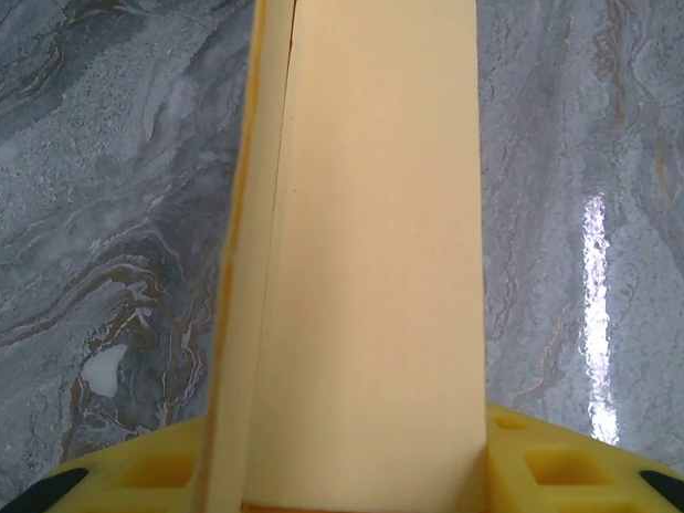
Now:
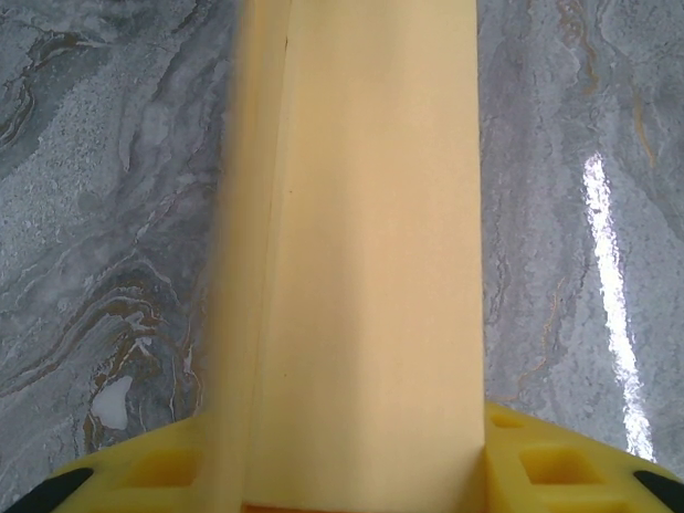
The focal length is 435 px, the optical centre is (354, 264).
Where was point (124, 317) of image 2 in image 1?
[126, 285]
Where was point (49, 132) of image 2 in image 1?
[74, 90]
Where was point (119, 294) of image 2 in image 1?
[125, 261]
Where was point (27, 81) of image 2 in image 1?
[58, 37]
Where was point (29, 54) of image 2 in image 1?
[64, 11]
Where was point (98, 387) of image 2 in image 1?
[91, 352]
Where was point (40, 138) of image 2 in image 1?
[64, 95]
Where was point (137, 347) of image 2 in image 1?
[136, 317]
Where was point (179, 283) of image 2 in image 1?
[187, 258]
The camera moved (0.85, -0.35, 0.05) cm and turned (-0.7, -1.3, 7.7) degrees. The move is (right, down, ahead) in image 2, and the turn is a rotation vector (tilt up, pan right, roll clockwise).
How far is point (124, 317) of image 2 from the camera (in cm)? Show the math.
Same point in image 1: (126, 285)
Lens distortion: small
Without the rotation = (126, 285) rotated by (0.7, 1.3, -7.7) degrees = (143, 309)
Disparity in x = 143 − 124 = 19 px
Pixels from centre = 143 − 354 = -211 px
Depth = (focal length × move right − pixels from centre × move ahead) / disparity = (435 × 0.85 − (-211) × 0.05) / 19 = (369.75 − (-10.55)) / 19 = 380.3 / 19 = 20.0 cm
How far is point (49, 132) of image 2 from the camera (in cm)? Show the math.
Same point in image 1: (74, 90)
Lens distortion: small
Without the rotation = (74, 90) rotated by (0.7, 1.3, -7.7) degrees = (66, 125)
Disparity in x = 66 − 49 = 17 px
Pixels from centre = 66 − 354 = -288 px
Depth = (focal length × move right − pixels from centre × move ahead) / disparity = (435 × 0.85 − (-288) × 0.05) / 17 = (369.75 − (-14.4)) / 17 = 384.15 / 17 = 22.6 cm
